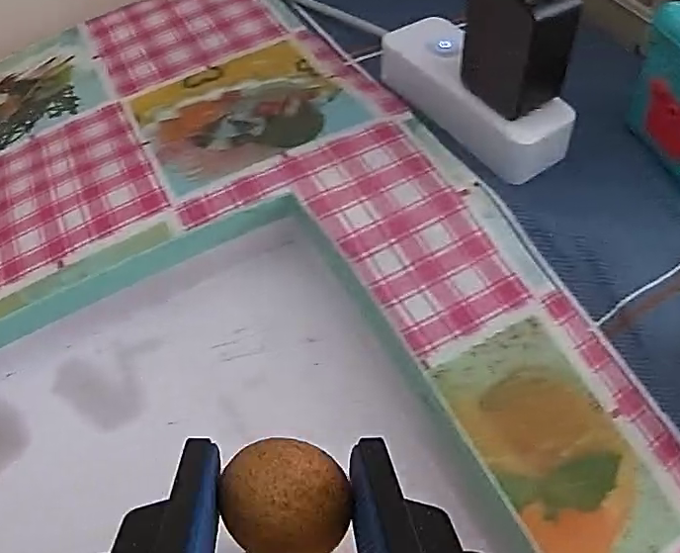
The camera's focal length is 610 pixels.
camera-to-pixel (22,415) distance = 23 cm
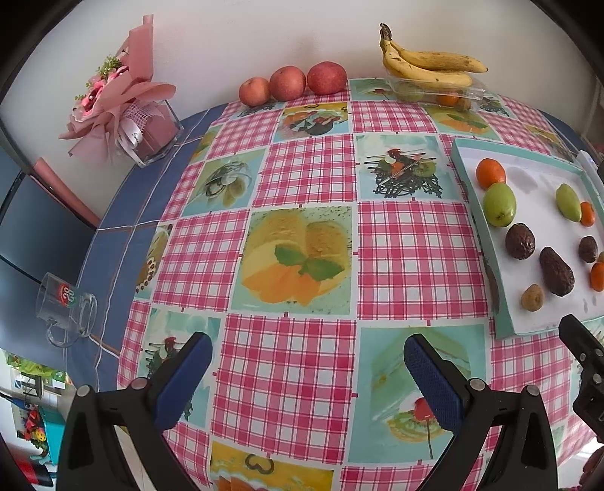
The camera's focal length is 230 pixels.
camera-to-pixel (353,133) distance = 28 cm
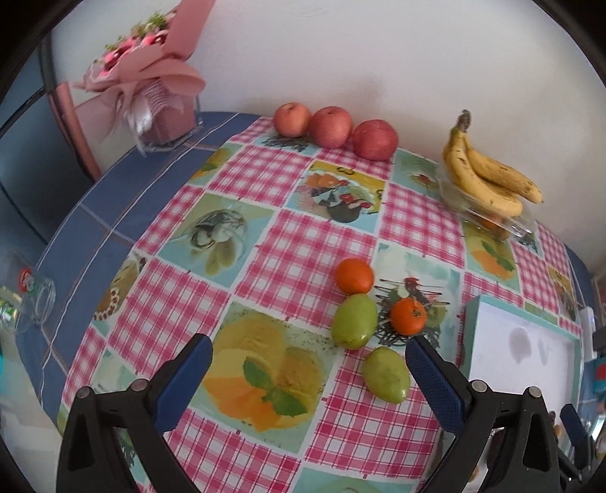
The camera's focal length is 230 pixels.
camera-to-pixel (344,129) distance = 33 cm
